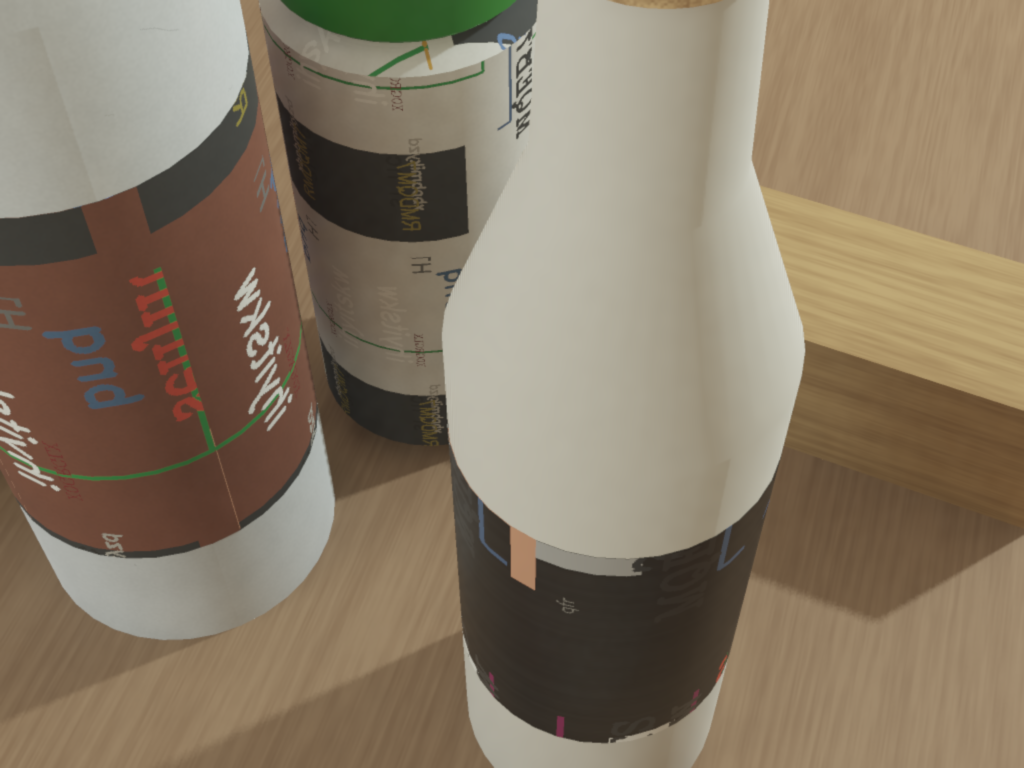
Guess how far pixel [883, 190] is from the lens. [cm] 44.5 centimeters or so.
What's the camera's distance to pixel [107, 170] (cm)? Roughly 22.9 centimeters from the viewpoint.
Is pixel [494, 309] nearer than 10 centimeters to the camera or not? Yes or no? no
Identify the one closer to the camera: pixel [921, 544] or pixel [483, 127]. That's pixel [483, 127].
